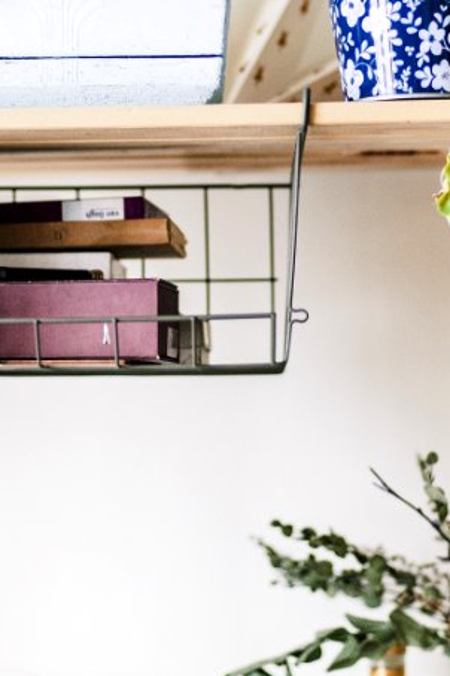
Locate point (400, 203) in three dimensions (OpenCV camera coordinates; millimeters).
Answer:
(167, -129, 1481)

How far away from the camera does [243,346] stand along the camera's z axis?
148 cm

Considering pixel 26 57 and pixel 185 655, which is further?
pixel 185 655

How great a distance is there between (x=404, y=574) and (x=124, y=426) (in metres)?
0.31

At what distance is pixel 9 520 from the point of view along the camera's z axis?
59.2 inches

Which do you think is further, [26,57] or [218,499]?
[218,499]

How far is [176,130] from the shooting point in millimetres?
1185

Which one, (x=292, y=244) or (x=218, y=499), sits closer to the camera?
(x=292, y=244)

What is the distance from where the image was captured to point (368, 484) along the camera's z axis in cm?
149

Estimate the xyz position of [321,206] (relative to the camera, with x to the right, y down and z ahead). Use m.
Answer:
(0.09, -0.13, 1.48)

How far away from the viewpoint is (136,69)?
1.17 metres

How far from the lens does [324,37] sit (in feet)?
4.81

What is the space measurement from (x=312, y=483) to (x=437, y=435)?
0.13 metres

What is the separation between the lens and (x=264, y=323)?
4.87 ft

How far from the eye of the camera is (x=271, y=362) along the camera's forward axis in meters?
1.35

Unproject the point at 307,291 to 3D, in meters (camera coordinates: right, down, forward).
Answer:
(0.08, -0.04, 1.48)

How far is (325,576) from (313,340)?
0.24 metres

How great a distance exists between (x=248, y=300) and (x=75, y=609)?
0.34 meters

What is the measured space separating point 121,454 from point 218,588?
156 mm

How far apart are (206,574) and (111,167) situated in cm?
39

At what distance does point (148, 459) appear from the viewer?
1.50 metres
